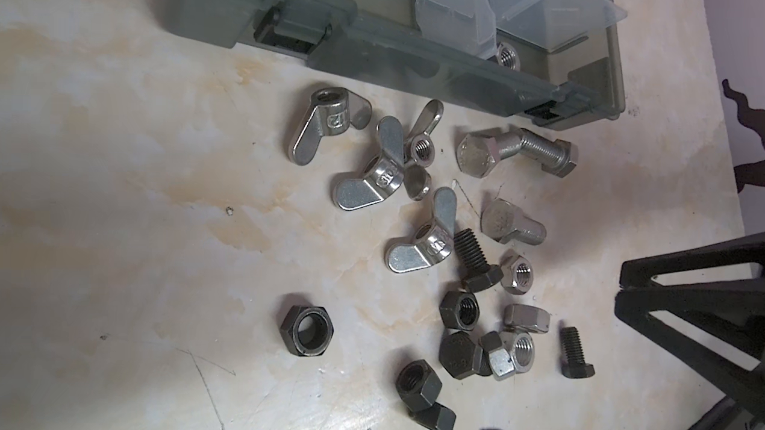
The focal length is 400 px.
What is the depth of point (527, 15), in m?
0.277
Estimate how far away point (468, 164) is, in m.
0.249
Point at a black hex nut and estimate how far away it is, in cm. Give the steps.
Location: (461, 353)
Endpoints: (439, 360), (481, 349)
Size in the image = √((481 − 439)² + (360 − 349)²) = 43 px
Real size ≈ 2.4 cm
Depth = focal length × real size / size in the image = 400 × 2.4 / 43 = 22.3 cm
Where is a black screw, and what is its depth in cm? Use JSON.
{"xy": [577, 368], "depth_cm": 27.9}
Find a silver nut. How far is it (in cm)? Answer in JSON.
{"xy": [517, 268], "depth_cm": 26.1}
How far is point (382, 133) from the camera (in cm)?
20.9
